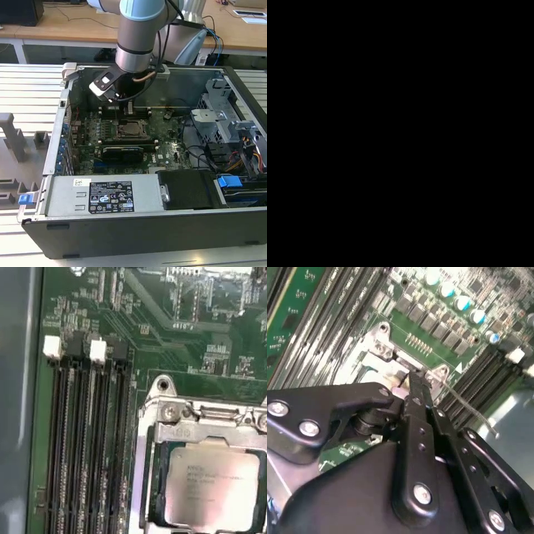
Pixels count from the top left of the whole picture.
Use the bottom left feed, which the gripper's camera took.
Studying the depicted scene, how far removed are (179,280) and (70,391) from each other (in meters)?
0.075

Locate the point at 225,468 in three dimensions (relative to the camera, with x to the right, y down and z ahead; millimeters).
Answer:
(44, 32, 161)

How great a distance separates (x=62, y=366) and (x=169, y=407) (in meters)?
0.054

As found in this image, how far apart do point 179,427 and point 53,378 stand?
64mm

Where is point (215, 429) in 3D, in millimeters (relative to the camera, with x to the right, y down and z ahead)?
(39, 14, 162)

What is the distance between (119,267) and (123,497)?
0.112 meters

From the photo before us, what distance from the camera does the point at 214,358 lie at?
167 millimetres

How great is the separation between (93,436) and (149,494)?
40 mm

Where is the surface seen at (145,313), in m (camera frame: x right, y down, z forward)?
(0.006, -0.042, 0.170)

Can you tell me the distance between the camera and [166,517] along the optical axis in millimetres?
168

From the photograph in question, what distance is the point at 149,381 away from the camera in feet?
0.563

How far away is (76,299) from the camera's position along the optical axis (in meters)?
0.174

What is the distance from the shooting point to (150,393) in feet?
0.562

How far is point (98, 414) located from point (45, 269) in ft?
0.243

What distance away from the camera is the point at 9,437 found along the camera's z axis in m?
0.162

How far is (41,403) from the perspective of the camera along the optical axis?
0.583 ft

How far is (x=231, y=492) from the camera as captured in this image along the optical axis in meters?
0.162

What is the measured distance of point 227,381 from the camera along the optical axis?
0.547ft
